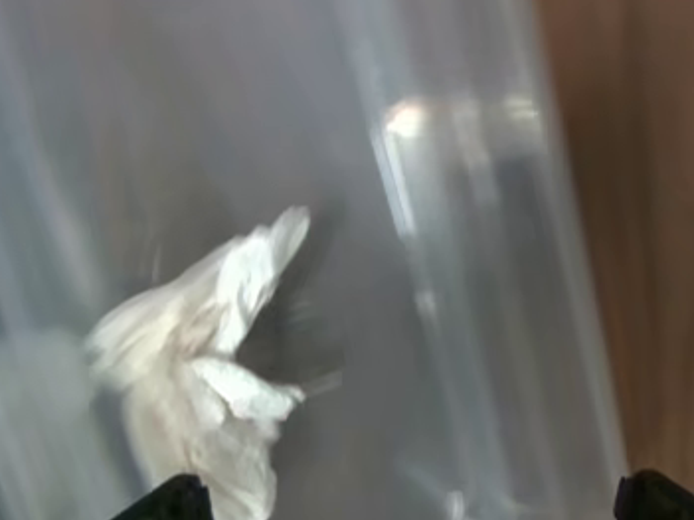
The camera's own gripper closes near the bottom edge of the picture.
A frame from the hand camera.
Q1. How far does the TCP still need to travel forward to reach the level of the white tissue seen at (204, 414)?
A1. Ignoring sideways offset, the white tissue seen at (204, 414) is ahead of the fingertips along the tool axis by 9.2 centimeters.

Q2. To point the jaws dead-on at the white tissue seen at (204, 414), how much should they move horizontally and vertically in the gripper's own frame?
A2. The in-plane displacement from the gripper axis to the white tissue seen at (204, 414) amounts to 6.4 centimeters to the left and 5.4 centimeters down.

